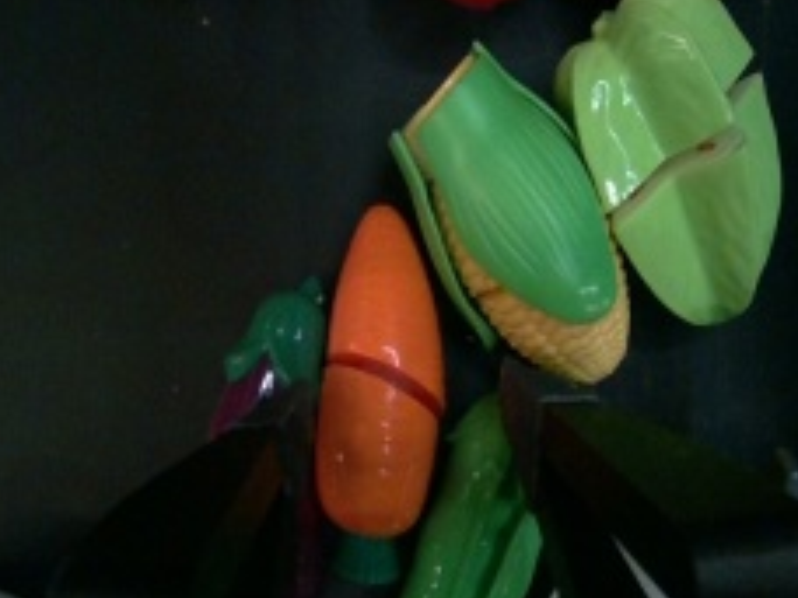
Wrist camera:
> Check whether the width of the orange carrot is under 2 inches. Write 1 for yes and 0 for no.
1
